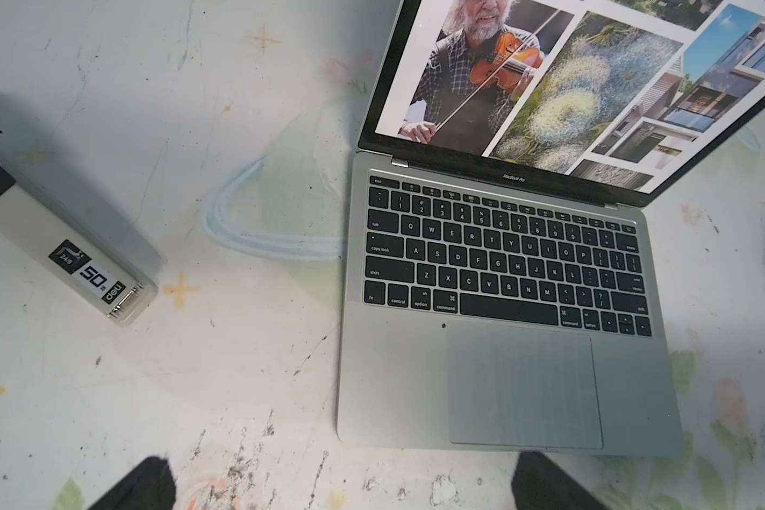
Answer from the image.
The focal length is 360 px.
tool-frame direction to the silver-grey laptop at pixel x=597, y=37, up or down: up
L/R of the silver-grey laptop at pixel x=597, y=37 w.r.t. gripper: right
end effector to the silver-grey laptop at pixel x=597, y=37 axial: 20.6 cm
